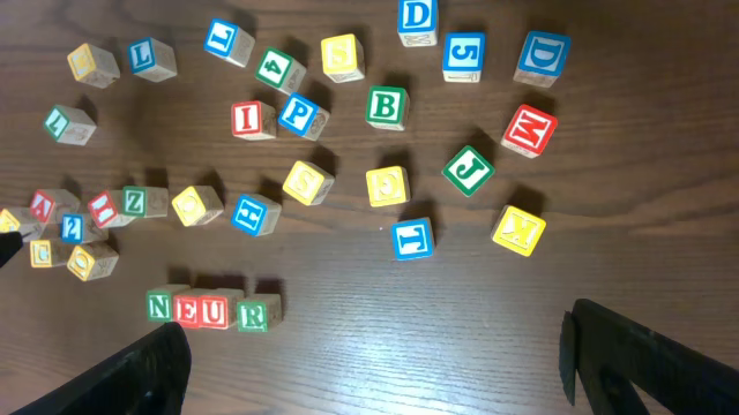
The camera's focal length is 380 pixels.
If the yellow-faced cube located at (388, 189) tows the wooden cube located at (199, 205) behind it, which way is the pair heading in the image, left or right?
=> right
With x set to the yellow-faced cube located at (388, 189)'s center column, would img[:, x:] contain the block located at (520, 226)'s center?
=> yes
If this photo were turned upside down, would the wooden cube located at (199, 205) show up to the left or right of the block located at (520, 226)?
=> right
